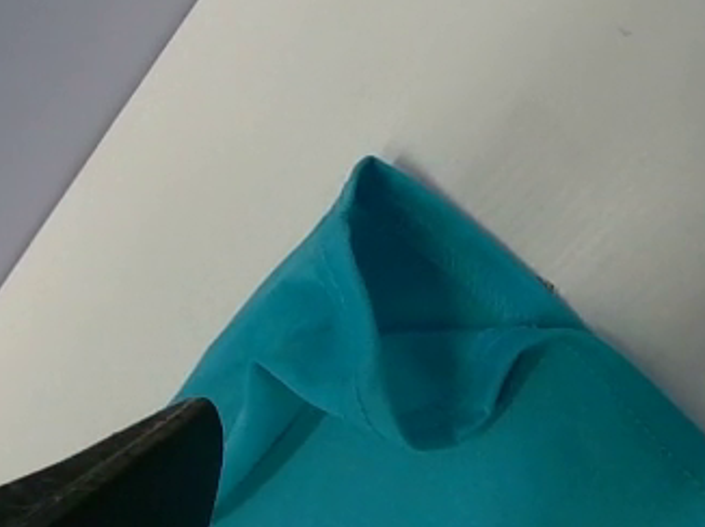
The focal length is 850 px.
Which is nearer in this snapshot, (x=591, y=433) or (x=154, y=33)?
(x=591, y=433)

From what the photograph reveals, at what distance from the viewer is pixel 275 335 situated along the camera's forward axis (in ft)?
0.826

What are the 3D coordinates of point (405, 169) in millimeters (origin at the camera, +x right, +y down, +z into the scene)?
(16, -27, 248)

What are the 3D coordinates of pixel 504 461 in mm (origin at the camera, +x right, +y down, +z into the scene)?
(40, 51, 216)

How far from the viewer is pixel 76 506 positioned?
0.102 m

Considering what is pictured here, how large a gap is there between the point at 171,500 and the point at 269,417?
0.130m

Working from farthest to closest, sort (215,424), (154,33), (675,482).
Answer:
(154,33)
(675,482)
(215,424)

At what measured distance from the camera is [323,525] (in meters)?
0.249

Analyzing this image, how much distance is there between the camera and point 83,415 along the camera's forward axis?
0.325 m

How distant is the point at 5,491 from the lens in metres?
0.105

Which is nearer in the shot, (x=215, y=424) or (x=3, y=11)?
(x=215, y=424)

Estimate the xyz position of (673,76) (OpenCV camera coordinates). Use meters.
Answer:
(0.079, -0.046, 0.201)

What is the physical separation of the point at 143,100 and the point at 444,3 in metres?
0.129

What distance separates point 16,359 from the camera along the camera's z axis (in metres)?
0.355

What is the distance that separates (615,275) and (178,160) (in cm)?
16.8

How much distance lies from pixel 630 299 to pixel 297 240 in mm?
110

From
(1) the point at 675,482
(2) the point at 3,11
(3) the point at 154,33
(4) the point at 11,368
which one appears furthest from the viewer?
(4) the point at 11,368

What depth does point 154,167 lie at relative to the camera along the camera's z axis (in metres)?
0.318

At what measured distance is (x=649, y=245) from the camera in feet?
0.654

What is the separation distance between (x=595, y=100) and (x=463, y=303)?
0.208ft

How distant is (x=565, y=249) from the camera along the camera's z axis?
0.213m

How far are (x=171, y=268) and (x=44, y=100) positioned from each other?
0.078m

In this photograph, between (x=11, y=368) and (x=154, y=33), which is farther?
(x=11, y=368)
